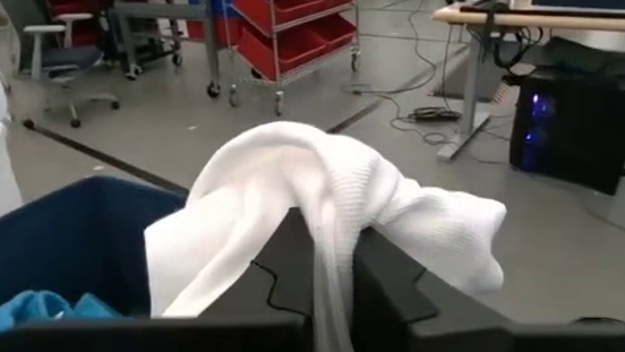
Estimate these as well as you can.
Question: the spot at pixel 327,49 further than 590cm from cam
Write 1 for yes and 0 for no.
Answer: 0

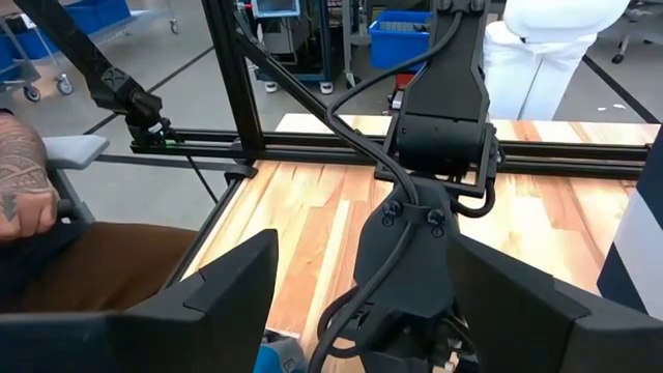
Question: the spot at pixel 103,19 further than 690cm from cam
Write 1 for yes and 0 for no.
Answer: 0

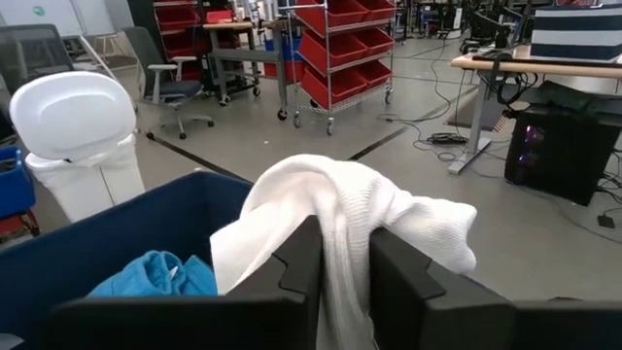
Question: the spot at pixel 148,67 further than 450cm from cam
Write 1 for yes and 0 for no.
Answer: 0

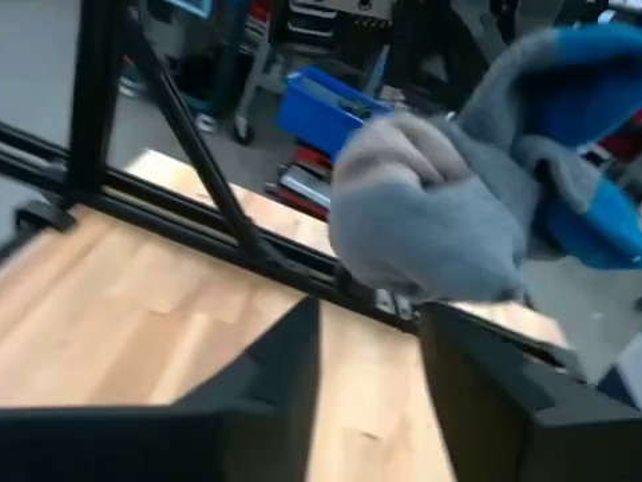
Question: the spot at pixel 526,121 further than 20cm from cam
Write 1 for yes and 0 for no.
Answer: 0

